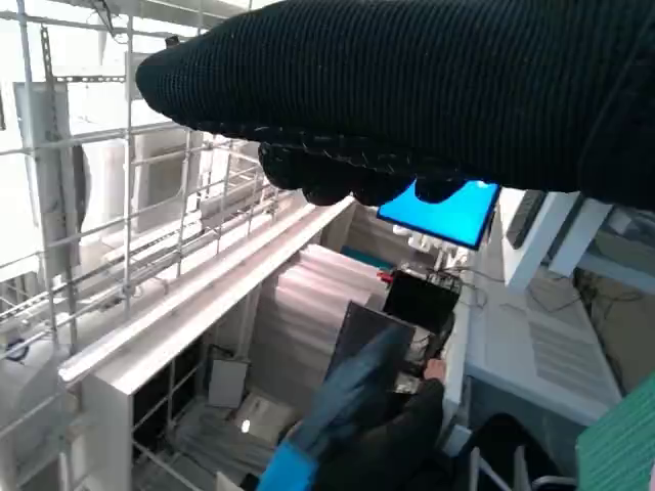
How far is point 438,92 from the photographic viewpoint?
59mm

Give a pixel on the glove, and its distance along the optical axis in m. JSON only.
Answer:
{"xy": [429, 93], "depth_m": 0.059}

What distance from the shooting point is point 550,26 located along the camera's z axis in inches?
2.04

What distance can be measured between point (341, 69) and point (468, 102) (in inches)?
0.76

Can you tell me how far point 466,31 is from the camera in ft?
0.184

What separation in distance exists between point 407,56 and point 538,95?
0.061 ft

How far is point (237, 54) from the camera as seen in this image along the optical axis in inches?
2.72

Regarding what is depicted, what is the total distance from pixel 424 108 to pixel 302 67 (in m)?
0.020

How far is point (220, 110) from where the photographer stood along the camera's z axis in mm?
74

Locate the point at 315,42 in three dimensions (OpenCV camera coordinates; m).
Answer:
(-0.002, -0.031, 0.063)

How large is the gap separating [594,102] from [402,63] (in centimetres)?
2.5

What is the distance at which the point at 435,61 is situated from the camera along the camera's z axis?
0.189 ft

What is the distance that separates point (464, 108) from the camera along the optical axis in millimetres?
58

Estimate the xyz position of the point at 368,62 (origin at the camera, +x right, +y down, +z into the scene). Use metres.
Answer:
(0.006, -0.027, 0.061)

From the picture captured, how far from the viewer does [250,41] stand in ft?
0.224
